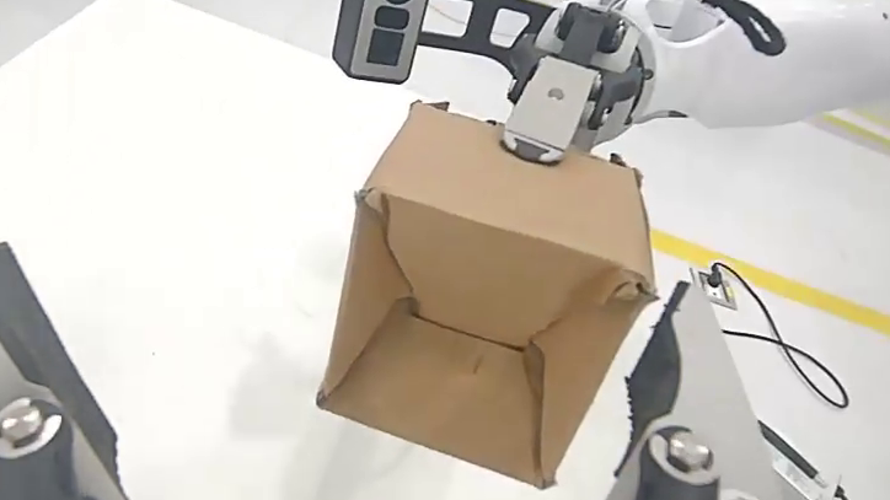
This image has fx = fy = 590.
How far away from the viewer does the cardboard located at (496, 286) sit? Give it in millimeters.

It's 165mm away.

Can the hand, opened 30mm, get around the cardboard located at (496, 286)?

No

